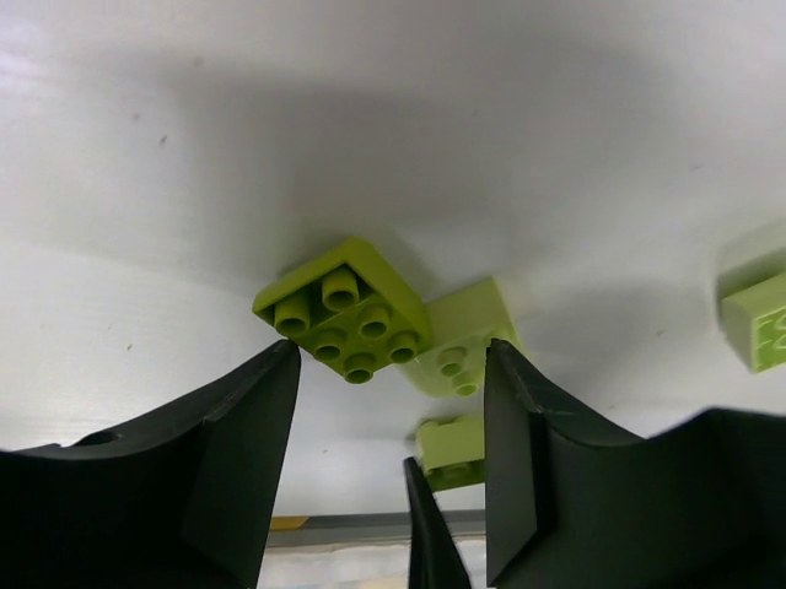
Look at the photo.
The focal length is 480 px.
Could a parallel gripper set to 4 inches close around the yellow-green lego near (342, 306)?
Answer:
yes
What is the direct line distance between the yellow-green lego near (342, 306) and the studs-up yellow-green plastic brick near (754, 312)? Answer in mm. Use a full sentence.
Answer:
The straight-line distance between the yellow-green lego near (342, 306) and the studs-up yellow-green plastic brick near (754, 312) is 145 millimeters.
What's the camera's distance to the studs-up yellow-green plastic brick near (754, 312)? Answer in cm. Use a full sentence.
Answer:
Relative to the camera, the studs-up yellow-green plastic brick near (754, 312) sits at a depth of 16.6 centimeters.
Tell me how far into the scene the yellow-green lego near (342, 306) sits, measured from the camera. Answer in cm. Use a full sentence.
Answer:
Along the camera's viewing axis, the yellow-green lego near (342, 306) is 12.8 centimeters out.
